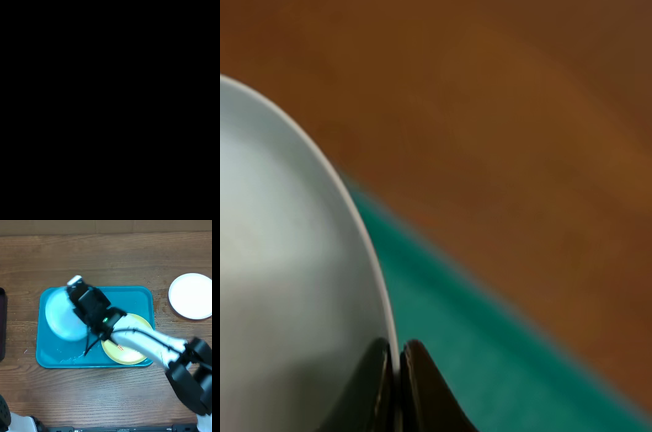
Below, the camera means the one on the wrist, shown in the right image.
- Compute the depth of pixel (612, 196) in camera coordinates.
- 35.4 cm
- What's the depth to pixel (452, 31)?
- 35.6 cm
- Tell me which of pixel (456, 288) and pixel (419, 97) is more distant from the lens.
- Pixel (419, 97)
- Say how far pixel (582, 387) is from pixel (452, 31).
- 29.8 cm
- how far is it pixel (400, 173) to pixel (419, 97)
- 7.2 cm
